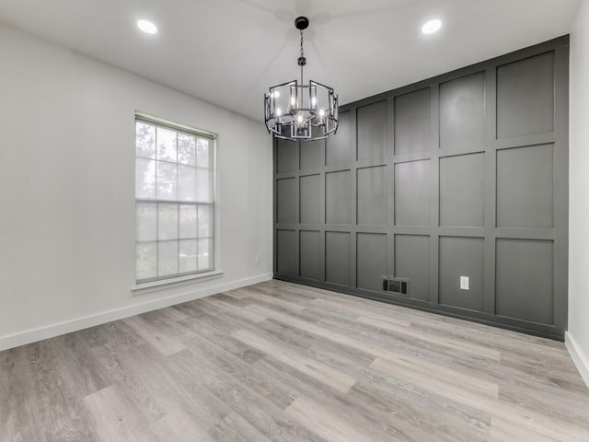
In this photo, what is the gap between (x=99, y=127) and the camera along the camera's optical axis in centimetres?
281

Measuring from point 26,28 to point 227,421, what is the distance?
3.54 m

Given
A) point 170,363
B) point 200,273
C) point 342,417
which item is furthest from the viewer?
point 200,273

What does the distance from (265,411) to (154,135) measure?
322 cm

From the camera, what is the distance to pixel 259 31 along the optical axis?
2.37 metres

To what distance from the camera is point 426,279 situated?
3.21m

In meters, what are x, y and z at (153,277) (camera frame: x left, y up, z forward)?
(1.76, -0.70, 3.31)

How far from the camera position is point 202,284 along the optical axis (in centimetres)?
378

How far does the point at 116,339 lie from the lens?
2.46m

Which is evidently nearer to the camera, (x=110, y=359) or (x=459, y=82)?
(x=110, y=359)

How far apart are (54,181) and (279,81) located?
257cm

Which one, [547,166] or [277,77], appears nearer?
[547,166]

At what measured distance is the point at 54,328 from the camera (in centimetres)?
250

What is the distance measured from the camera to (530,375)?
1.90 m

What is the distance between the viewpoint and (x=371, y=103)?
11.9 ft

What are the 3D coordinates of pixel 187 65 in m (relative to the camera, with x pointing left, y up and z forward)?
(1.17, 1.69, 2.90)

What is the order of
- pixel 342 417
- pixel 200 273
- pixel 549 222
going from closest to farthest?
pixel 342 417
pixel 549 222
pixel 200 273

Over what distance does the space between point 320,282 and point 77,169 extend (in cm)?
334

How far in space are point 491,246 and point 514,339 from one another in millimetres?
884

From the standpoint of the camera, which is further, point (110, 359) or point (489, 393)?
point (110, 359)

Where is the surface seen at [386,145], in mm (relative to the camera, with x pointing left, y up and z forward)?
(-1207, 989, 3514)

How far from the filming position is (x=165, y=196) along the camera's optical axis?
3.43 metres

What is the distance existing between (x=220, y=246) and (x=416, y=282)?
2733 millimetres
